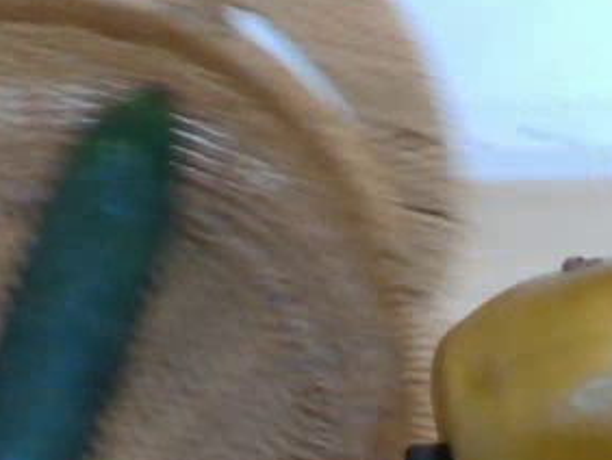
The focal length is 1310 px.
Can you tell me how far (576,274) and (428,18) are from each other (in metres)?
0.266

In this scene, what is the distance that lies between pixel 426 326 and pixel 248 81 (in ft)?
0.272

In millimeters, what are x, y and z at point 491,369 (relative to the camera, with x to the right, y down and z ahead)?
(24, 18, 169)

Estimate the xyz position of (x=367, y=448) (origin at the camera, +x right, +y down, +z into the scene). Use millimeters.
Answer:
(18, 62, 372)

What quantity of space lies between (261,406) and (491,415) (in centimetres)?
23.8

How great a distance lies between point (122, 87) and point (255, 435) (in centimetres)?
11.1

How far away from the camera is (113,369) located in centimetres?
37.8

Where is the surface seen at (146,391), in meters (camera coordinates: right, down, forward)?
(-0.049, 0.050, 0.403)

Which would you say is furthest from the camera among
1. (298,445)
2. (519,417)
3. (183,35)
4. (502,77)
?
(502,77)

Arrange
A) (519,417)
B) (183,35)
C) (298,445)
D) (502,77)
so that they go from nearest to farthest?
(519,417)
(183,35)
(298,445)
(502,77)

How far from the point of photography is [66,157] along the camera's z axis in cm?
39.1

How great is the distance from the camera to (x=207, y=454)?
1.302ft

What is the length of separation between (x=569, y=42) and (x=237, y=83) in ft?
0.405

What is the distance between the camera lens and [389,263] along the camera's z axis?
32.0 cm

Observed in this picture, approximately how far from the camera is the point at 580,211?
15.48 inches

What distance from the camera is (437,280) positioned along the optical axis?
30.8cm

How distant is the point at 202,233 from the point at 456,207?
13.1 cm

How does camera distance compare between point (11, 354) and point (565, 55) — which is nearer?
point (11, 354)

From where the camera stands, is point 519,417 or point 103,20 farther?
point 103,20

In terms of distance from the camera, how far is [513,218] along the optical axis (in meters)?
0.398

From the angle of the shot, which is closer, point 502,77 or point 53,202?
point 53,202

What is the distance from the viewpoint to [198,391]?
0.401 meters

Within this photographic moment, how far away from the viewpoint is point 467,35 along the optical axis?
428 millimetres
